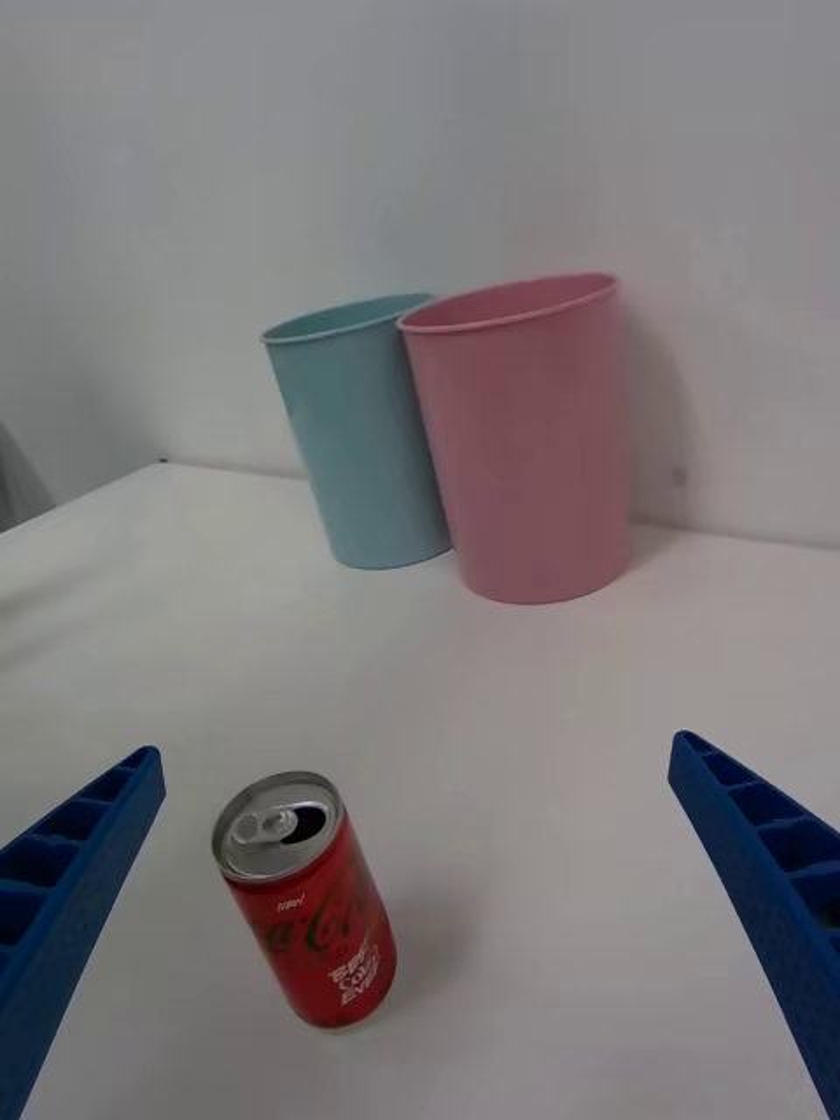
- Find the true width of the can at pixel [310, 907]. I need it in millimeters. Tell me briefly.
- From the image, the width of the can at pixel [310, 907] is estimated at 52 mm.
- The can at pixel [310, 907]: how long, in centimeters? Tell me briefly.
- At its longest, the can at pixel [310, 907] measures roughly 11.1 cm.
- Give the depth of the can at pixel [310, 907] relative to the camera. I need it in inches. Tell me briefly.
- The camera is separated from the can at pixel [310, 907] by 9.9 in.
